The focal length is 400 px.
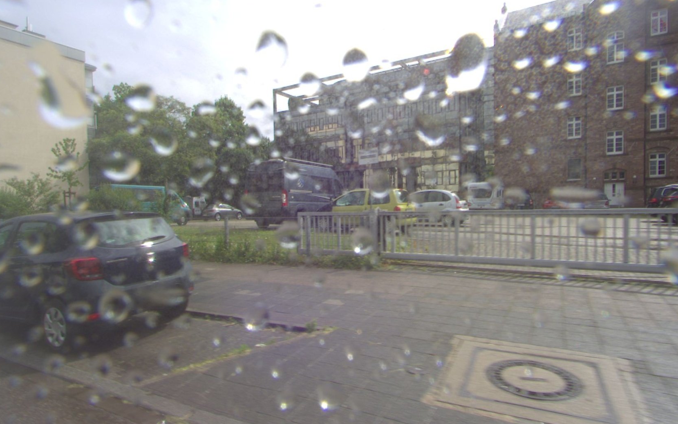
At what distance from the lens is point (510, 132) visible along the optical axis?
41.3m

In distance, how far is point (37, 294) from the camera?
14.1ft

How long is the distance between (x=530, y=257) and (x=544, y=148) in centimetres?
3546

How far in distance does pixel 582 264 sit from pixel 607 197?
1417 inches

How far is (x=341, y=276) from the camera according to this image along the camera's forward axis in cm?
761

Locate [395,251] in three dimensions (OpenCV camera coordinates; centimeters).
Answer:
(122, 83, 879)

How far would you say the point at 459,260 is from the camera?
8087mm

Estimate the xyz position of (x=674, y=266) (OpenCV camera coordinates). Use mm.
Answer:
(5189, 818, 6474)

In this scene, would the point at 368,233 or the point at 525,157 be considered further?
the point at 525,157

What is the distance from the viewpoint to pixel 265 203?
14.8 meters

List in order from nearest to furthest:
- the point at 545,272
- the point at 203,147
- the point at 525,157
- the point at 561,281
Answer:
the point at 561,281
the point at 545,272
the point at 203,147
the point at 525,157

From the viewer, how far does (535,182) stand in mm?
40312

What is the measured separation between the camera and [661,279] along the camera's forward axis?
675 centimetres

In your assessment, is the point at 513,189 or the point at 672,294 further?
the point at 513,189

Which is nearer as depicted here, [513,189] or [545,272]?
[545,272]

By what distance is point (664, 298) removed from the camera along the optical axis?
572 cm

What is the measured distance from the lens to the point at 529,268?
7697 millimetres

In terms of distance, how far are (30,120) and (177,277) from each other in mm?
38163

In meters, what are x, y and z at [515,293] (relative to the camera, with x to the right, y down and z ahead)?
(2.59, 1.16, 6.01)

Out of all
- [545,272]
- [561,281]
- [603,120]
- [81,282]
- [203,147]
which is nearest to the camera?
[81,282]

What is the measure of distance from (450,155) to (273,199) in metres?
33.5

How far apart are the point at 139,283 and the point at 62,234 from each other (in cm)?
97

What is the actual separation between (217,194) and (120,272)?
52420 mm
